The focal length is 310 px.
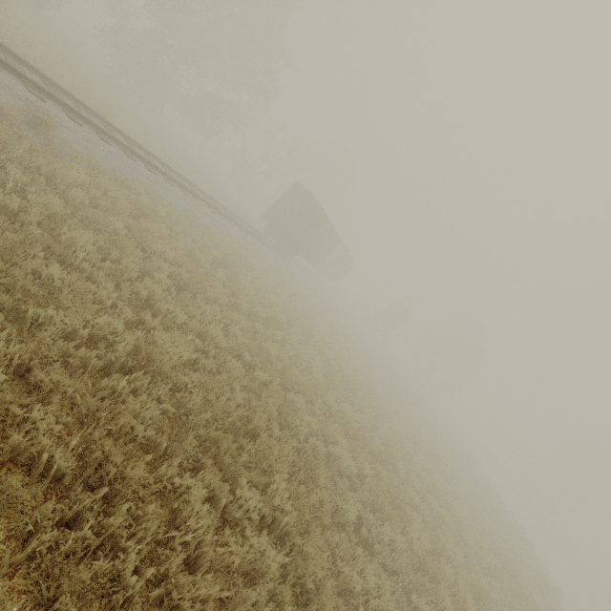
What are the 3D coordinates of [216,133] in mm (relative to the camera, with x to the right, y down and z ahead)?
(-8076, -15591, 27641)

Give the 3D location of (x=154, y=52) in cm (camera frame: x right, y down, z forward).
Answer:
(-1138, -1907, 2298)

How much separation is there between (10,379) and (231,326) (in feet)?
16.0

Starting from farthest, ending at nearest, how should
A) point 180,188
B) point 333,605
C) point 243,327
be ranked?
1. point 180,188
2. point 243,327
3. point 333,605

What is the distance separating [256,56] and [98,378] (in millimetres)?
33437

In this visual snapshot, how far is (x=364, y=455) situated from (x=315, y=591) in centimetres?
505

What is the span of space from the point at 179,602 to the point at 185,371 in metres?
3.27

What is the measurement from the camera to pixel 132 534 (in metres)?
3.04

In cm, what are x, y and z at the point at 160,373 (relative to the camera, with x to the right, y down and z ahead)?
(-243, 115, 513)

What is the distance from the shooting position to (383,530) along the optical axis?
623 centimetres

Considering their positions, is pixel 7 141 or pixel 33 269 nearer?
pixel 33 269

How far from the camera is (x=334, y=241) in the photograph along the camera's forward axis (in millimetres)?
27984

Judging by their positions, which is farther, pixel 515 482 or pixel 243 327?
pixel 515 482

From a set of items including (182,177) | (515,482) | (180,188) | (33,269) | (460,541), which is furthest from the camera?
(515,482)

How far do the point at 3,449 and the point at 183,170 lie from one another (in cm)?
2044

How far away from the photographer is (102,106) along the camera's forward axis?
12867 millimetres

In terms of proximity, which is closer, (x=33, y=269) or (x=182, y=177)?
(x=33, y=269)

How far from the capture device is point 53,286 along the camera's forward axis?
183 inches

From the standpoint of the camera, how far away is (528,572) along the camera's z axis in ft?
46.4
